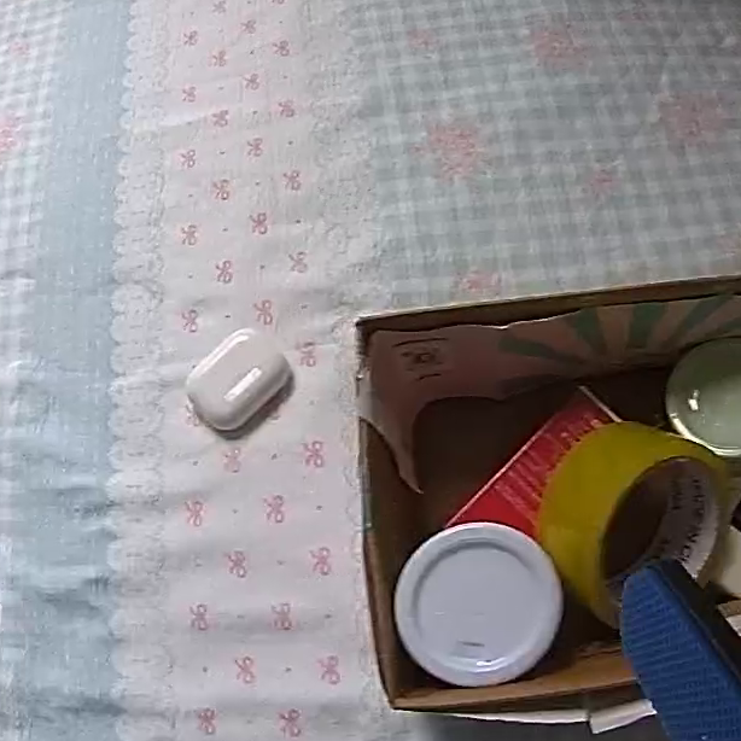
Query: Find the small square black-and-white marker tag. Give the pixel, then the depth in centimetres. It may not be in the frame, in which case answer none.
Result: none
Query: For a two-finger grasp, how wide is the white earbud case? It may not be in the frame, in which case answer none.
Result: That'd be about 6.0cm.
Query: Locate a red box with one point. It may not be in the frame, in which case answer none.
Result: 514,476
